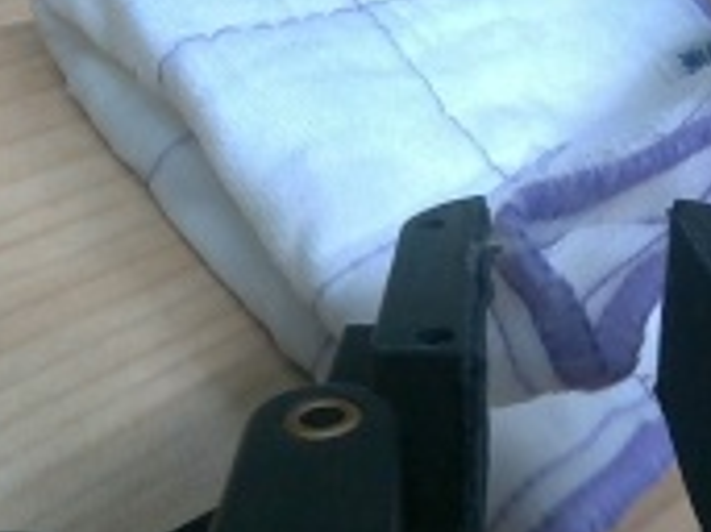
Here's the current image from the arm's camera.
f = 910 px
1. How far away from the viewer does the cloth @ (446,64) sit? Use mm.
165
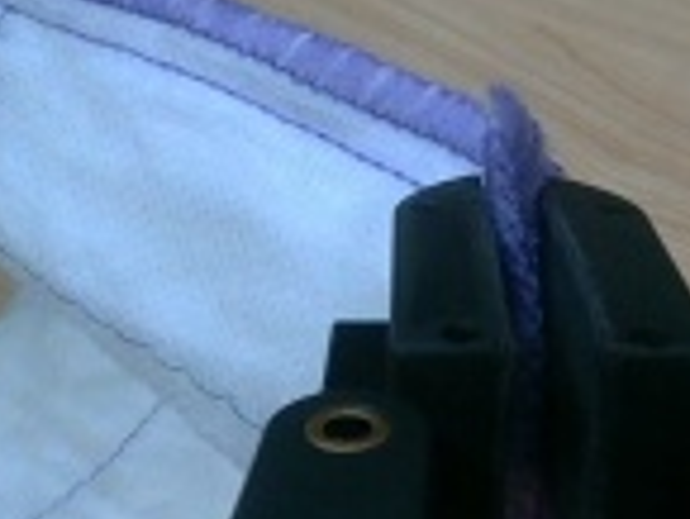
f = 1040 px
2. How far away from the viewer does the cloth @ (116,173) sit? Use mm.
114
